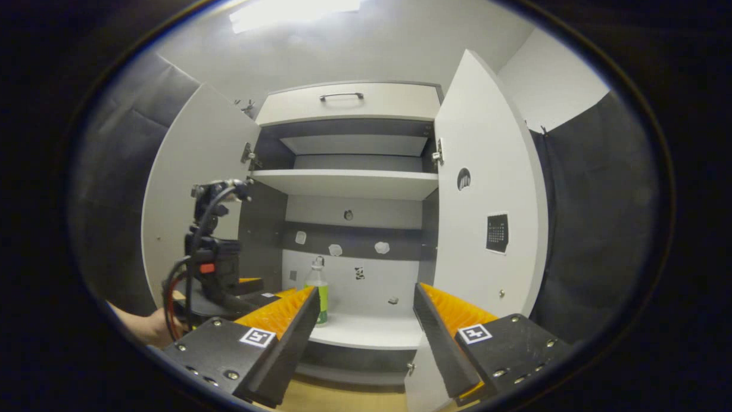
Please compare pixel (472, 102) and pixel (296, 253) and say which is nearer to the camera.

pixel (472, 102)

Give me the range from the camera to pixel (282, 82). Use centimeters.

120.8

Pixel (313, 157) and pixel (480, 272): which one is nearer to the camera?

pixel (480, 272)

